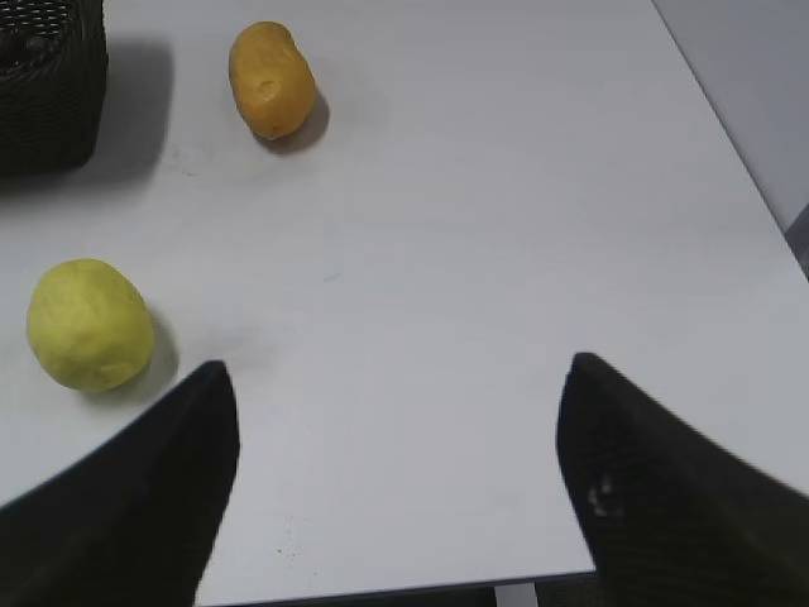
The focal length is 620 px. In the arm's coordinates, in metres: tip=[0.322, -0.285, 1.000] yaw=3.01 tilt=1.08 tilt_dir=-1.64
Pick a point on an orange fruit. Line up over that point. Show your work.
Orange fruit: pixel (272, 80)
Spot straight below the gripper: (444, 605)
Gap right in the image ≈ -0.094 m
Gap up in the image ≈ 0.300 m
Image right, in the arm's axes = (cos(yaw), sin(yaw)) = (cos(3.01), sin(3.01)) = (-0.991, 0.131)
Image up, in the arm's axes = (-sin(yaw), cos(yaw)) = (-0.131, -0.991)
Move = gap right * image right + gap up * image up = -0.094 * (-0.991, 0.131) + 0.300 * (-0.131, -0.991) = (0.054, -0.310) m
New position = tip + move = (0.322, -0.285) + (0.054, -0.310) = (0.376, -0.595) m
Distance to move = sqrt(0.054^2 + (-0.310)^2) = 0.315 m
Lined up before moving (within 0.02 m)? 0.315 >= 0.02, so no
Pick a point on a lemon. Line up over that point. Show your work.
Lemon: pixel (89, 324)
Spot straight below the gripper: (444, 605)
Gap right in the image ≈ -0.168 m
Gap up in the image ≈ 0.121 m
Image right, in the arm's axes = (cos(yaw), sin(yaw)) = (cos(3.01), sin(3.01)) = (-0.991, 0.131)
Image up, in the arm's axes = (-sin(yaw), cos(yaw)) = (-0.131, -0.991)
Move = gap right * image right + gap up * image up = -0.168 * (-0.991, 0.131) + 0.121 * (-0.131, -0.991) = (0.151, -0.142) m
New position = tip + move = (0.322, -0.285) + (0.151, -0.142) = (0.473, -0.427) m
Distance to move = sqrt(0.151^2 + (-0.142)^2) = 0.207 m
Lined up before moving (within 0.02 m)? 0.207 >= 0.02, so no
